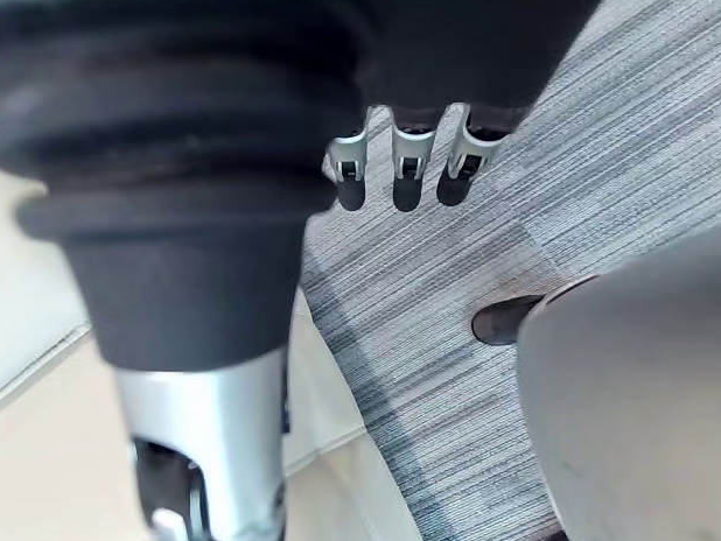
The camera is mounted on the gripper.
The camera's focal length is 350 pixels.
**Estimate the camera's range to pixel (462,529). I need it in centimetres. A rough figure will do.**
50 cm

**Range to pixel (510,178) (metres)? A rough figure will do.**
0.59 m

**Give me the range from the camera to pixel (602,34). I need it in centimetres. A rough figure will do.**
60 cm

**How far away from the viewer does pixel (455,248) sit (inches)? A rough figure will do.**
23 in

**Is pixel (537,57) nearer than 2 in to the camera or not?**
nope

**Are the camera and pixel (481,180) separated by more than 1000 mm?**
nope

